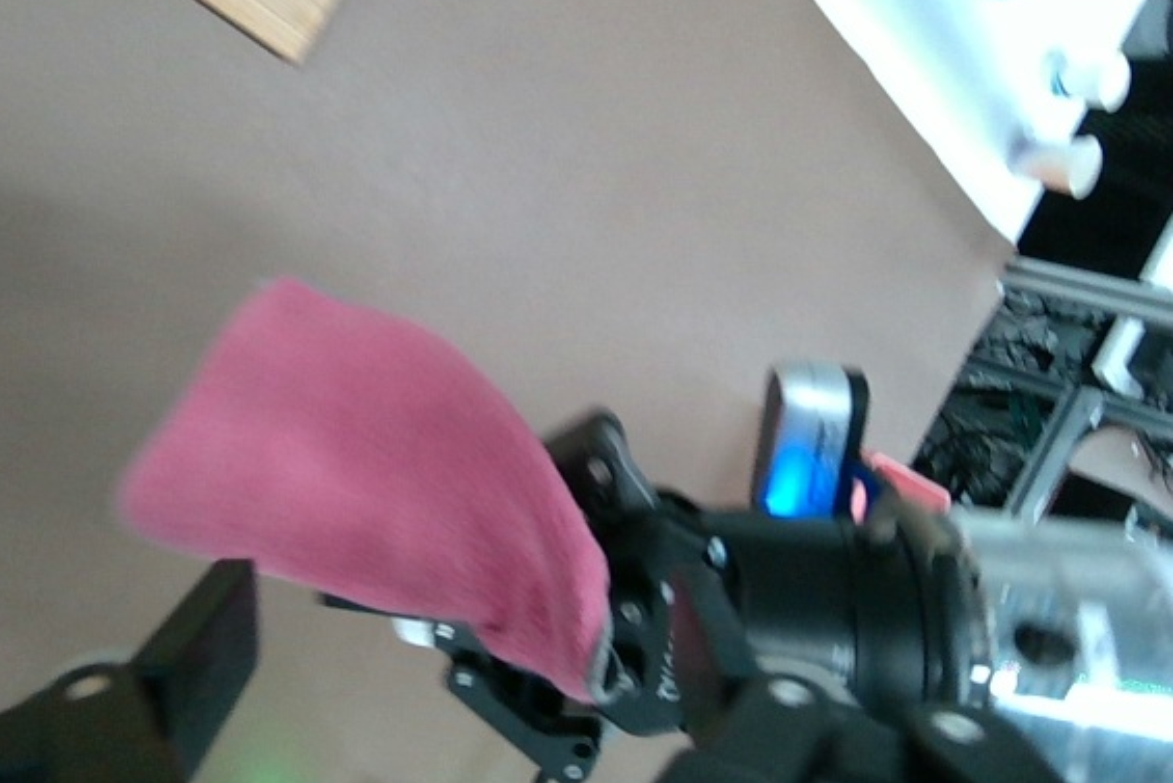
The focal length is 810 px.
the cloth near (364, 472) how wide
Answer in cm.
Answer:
Approximately 7 centimetres
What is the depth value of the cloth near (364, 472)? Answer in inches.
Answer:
Approximately 8 inches
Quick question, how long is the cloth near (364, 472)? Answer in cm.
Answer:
Approximately 11 centimetres
